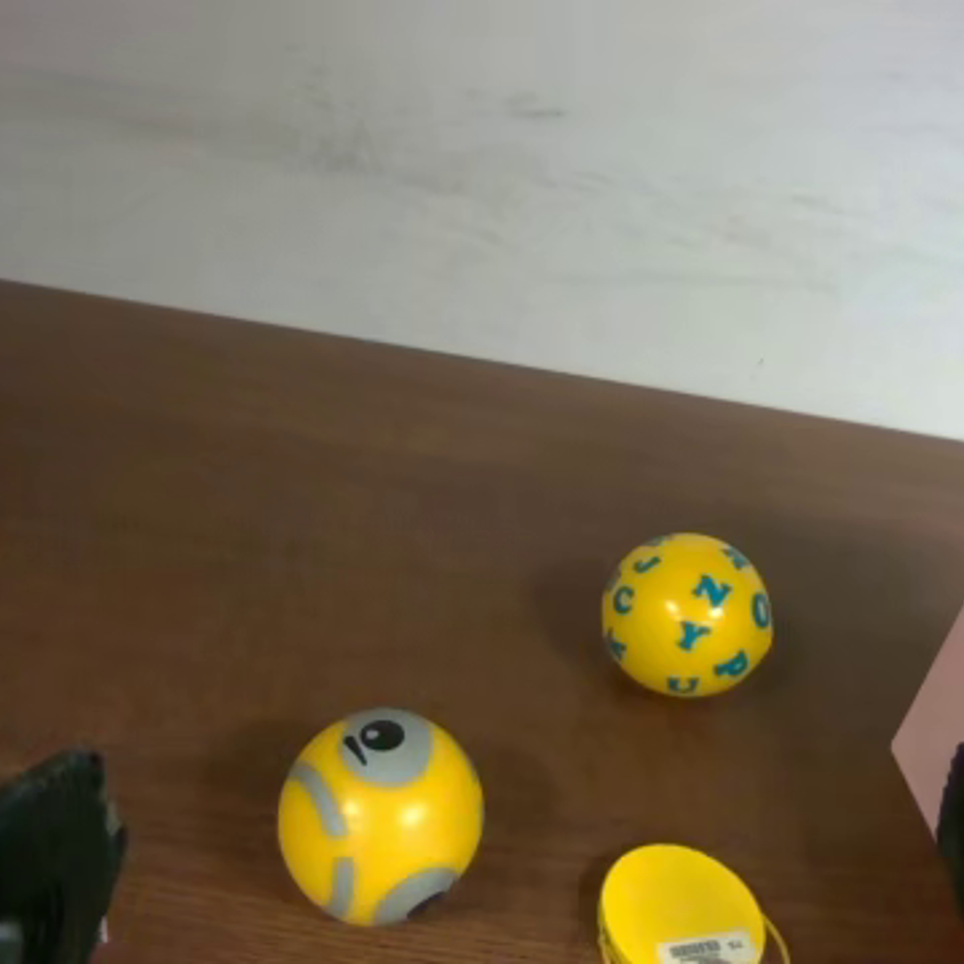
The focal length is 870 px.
[request] Dragging the mouse pointer from the lettered ball at pixel (686, 611) to the yellow ball at pixel (384, 788) in this image, which way would it move, left or right?
[reply] Left.
[request] After a horizontal mirror of the image, is the lettered ball at pixel (686, 611) found to the right or left of the yellow ball at pixel (384, 788)?
[reply] Left.
